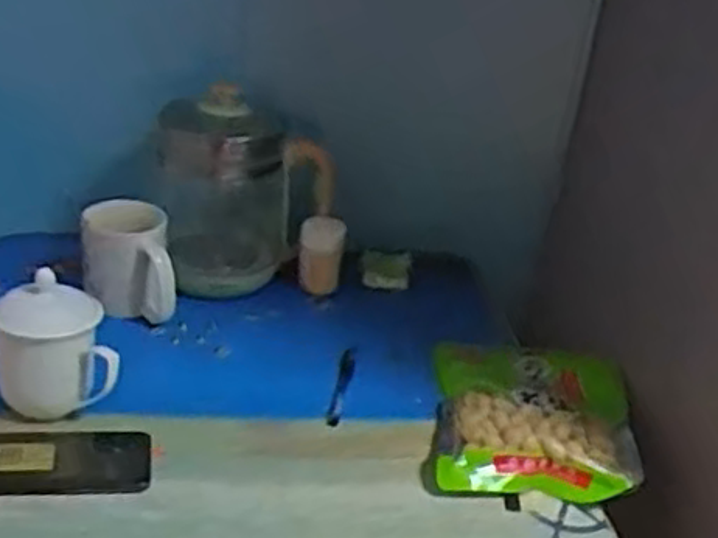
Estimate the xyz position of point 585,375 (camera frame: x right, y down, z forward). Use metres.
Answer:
(0.223, 0.105, 0.963)

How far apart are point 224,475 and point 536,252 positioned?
648 millimetres

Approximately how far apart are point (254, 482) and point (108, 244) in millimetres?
291

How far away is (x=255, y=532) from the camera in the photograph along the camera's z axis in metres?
0.747

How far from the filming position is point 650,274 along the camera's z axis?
128.8 cm

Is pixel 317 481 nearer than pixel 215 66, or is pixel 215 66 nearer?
pixel 317 481

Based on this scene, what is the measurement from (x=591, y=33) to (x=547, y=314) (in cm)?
45.7

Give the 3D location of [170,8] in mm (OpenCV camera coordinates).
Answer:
(-166, -229, 882)

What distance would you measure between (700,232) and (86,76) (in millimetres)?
751

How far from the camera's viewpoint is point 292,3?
83.6 centimetres

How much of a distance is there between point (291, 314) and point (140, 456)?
0.917 ft

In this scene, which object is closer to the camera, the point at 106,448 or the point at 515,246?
the point at 106,448

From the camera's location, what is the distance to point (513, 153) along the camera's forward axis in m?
1.138

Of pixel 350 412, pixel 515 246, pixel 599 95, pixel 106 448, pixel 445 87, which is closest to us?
pixel 106 448

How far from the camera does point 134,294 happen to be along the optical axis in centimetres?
97.3

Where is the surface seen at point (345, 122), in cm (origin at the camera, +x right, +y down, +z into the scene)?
(-1.4, -15.2, 103.4)

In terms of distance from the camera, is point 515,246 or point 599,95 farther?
point 515,246

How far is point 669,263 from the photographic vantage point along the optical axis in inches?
50.18

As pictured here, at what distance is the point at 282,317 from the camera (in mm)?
1028

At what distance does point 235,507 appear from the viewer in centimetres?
76.8

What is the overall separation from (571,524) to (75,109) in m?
0.714

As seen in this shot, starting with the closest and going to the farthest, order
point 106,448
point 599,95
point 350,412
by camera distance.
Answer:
point 106,448
point 350,412
point 599,95

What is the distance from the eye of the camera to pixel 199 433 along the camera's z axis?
852 mm
